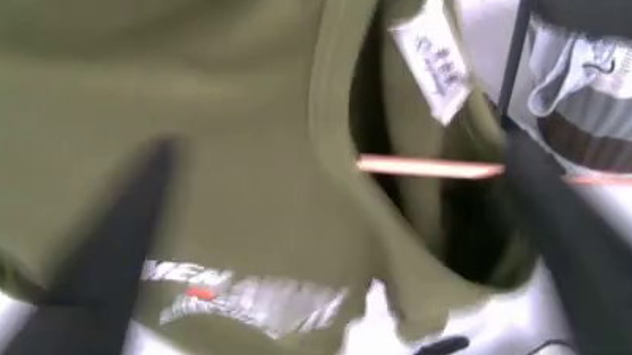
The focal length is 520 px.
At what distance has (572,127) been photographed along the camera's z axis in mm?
1070

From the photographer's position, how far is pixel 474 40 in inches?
54.68

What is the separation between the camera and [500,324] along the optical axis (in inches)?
42.42

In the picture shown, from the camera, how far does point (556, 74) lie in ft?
2.777

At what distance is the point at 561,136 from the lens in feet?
3.713

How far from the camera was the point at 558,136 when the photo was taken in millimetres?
1143

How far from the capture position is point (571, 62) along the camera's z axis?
0.814 meters
